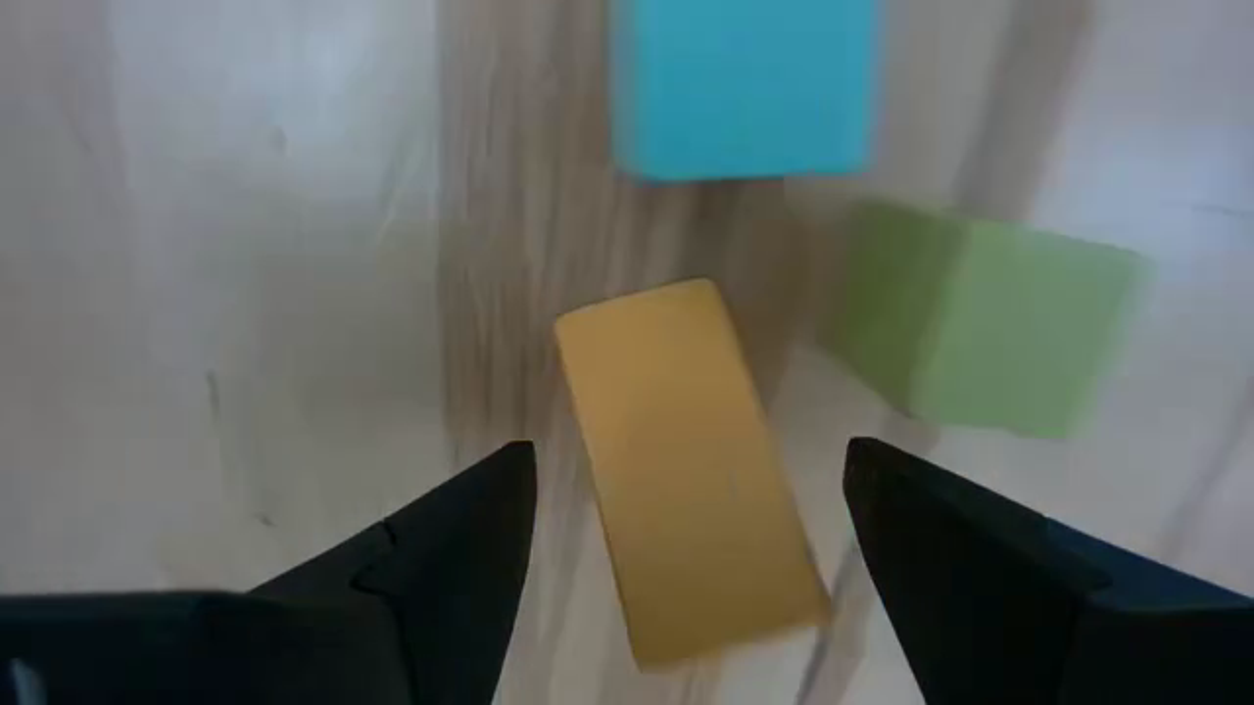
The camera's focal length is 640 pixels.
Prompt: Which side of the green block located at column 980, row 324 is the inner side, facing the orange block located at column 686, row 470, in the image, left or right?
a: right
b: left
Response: b

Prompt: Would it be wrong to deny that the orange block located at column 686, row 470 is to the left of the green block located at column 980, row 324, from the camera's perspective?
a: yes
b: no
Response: a

